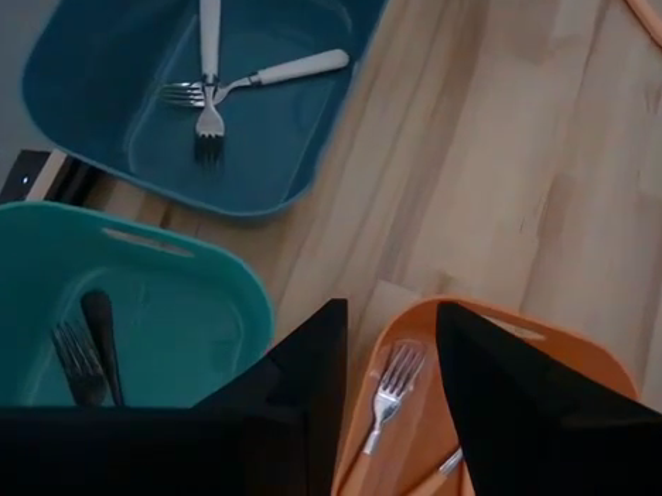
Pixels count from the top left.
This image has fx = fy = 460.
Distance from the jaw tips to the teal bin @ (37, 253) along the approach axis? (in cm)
Roughly 18.2 cm.

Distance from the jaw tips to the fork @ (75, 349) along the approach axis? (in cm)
Roughly 20.0 cm.

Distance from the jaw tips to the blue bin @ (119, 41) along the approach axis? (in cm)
Roughly 26.8 cm.

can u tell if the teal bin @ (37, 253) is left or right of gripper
The answer is left.

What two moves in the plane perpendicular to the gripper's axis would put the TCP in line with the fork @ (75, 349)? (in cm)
The in-plane displacement from the gripper axis to the fork @ (75, 349) amounts to 22.6 cm left and 13.6 cm down.

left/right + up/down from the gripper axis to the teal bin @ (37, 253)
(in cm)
The sideways and vertical offset from the gripper's axis to the teal bin @ (37, 253) is 22.3 cm left and 5.1 cm down.

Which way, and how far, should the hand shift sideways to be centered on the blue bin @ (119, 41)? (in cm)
About 18.8 cm left.

